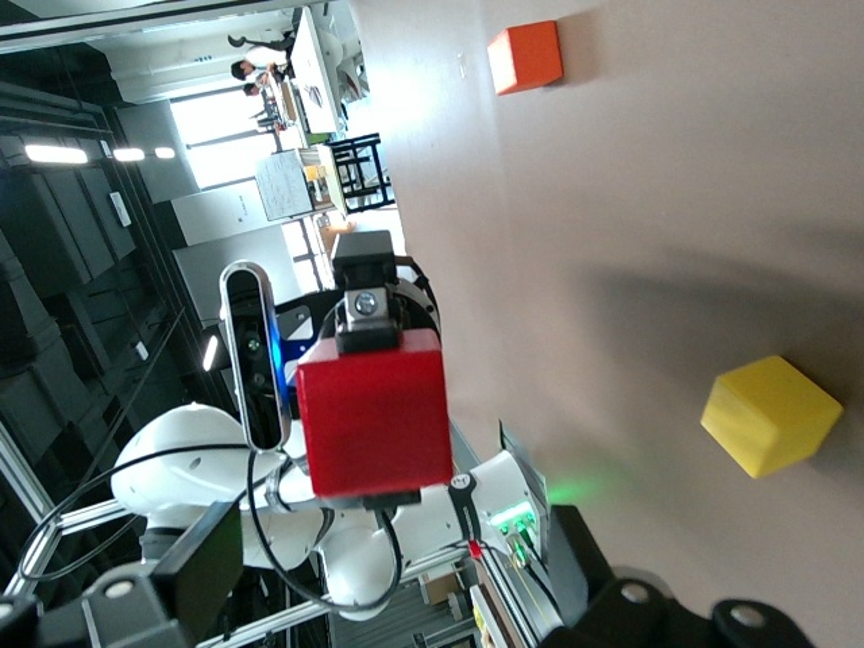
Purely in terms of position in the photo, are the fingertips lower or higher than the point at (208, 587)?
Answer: higher
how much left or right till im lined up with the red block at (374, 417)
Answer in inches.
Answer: left 0.7 inches
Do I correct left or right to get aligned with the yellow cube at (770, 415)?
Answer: right
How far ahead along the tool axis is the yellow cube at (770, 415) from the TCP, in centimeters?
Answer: 13.5 centimeters
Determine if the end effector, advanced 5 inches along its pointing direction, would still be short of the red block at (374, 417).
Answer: no
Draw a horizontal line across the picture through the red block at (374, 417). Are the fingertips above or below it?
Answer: below
